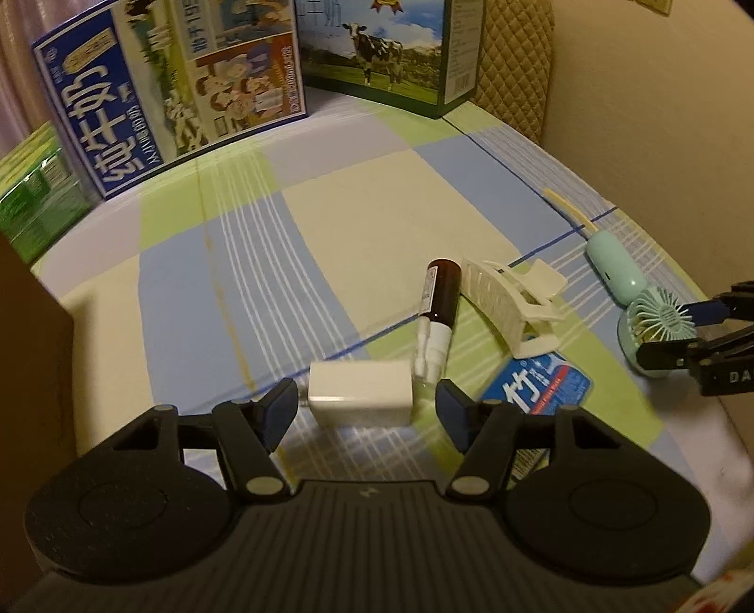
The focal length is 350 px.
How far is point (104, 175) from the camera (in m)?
0.30
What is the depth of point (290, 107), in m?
0.37
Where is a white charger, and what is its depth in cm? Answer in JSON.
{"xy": [349, 392], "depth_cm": 16.2}
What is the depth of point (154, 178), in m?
0.34
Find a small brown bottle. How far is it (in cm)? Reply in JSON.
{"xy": [441, 292], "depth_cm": 21.4}
